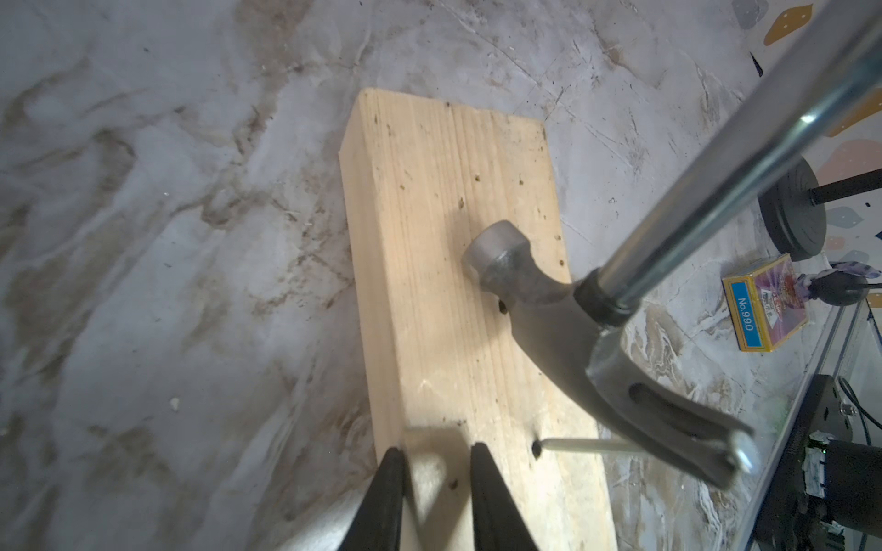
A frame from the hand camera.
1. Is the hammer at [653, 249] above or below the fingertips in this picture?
In the picture, the hammer at [653, 249] is above the fingertips.
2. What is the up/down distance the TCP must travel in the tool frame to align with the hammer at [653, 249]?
Target offset 6.7 cm up.
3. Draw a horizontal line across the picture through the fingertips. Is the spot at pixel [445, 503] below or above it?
The spot at pixel [445, 503] appears below the fingertips in the picture.
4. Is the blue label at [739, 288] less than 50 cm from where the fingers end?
yes
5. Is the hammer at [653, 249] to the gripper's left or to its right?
Going by the photo, right.
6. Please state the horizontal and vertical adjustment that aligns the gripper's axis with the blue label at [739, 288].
It's 24.8 cm right and 2.7 cm down.
